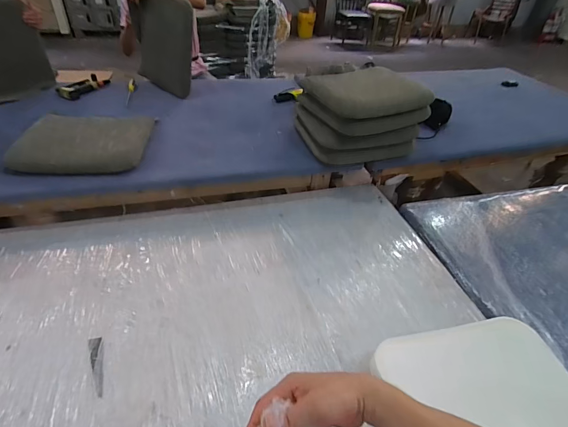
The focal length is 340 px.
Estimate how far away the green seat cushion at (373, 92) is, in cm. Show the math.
Endpoints: (296, 80), (433, 99)
Physical span ≈ 55.1 cm
Apparent span = √((433 - 296)² + (99 - 80)²) = 138 px
Distance from the camera = focal length · physical span / apparent span = 340 · 55.1 / 138 = 135.8 cm
